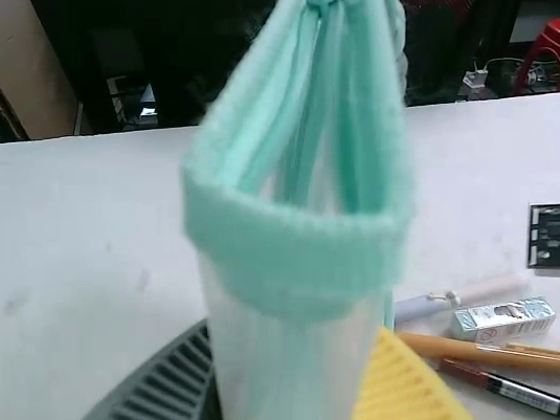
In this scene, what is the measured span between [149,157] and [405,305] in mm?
264

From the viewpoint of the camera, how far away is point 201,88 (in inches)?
24.10

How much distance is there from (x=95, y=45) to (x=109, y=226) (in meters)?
1.299

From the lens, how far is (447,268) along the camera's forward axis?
326mm

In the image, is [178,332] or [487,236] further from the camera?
[487,236]

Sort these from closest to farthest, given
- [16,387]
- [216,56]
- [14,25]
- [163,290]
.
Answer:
[16,387] < [163,290] < [216,56] < [14,25]

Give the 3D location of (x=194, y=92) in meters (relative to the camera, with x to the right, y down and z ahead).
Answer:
(-0.112, -0.152, 0.618)

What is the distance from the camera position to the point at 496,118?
48.1 centimetres

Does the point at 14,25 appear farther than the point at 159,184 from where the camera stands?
Yes

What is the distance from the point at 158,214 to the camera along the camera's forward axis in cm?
37.2

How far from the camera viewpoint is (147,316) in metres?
0.296

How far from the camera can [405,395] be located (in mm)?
99

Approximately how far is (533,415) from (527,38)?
80.55 inches

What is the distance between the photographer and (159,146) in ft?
1.466

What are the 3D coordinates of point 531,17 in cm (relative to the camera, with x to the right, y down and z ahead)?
(99.3, -76.1, 189.1)

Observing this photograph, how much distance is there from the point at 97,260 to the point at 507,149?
36.5cm

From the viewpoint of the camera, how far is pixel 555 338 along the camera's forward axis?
28.1 centimetres

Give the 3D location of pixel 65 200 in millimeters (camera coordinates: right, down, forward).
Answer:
(-175, -8, 386)

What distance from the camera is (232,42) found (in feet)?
1.847

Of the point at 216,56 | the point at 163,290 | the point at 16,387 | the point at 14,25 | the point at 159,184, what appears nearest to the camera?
the point at 16,387

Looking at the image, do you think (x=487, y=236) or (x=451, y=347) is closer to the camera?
(x=451, y=347)

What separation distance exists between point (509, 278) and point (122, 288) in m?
0.258

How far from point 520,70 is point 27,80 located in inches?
64.56
